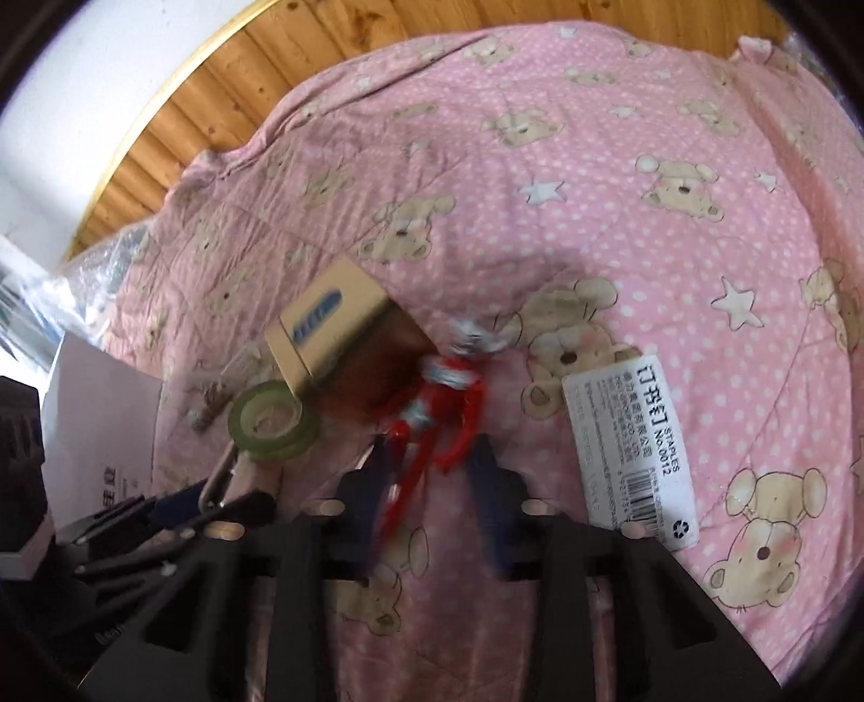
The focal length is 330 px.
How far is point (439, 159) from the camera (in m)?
0.215
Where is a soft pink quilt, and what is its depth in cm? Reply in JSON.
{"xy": [490, 171], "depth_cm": 18.9}
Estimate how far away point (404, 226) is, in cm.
19.6
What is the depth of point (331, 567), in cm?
6.5
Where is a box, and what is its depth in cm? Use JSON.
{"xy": [346, 347], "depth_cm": 11.6}
